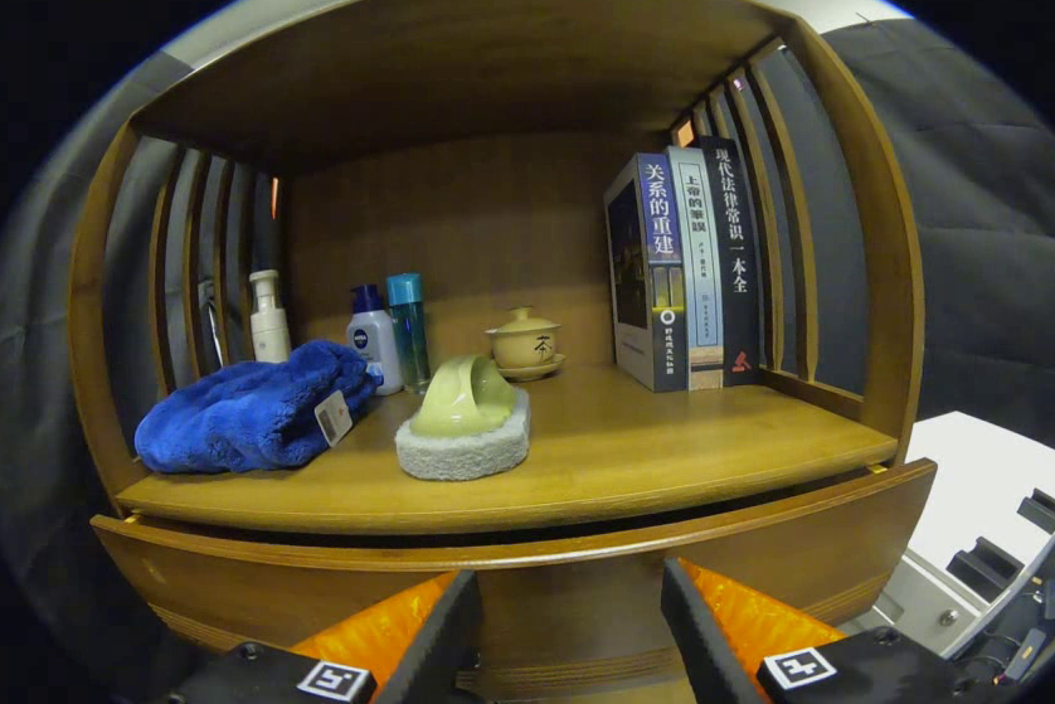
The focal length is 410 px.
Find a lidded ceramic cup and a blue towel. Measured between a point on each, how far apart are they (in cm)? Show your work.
Lidded ceramic cup: at (526, 344), depth ≈ 44.4 cm
Blue towel: at (249, 412), depth ≈ 20.9 cm
Gap across the image ≈ 18.2 cm
Depth gap = 44.4 - 20.9 = 23.5 cm
Straight-line distance = √(gap across the image² + depth gap²) = √(18.2² + 23.5²) = 29.7 cm
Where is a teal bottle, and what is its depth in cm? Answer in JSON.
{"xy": [408, 326], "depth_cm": 43.2}
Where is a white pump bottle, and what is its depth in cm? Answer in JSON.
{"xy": [267, 315], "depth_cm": 38.5}
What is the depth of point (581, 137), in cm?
45.2
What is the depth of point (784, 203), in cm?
26.2
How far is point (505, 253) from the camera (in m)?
0.502
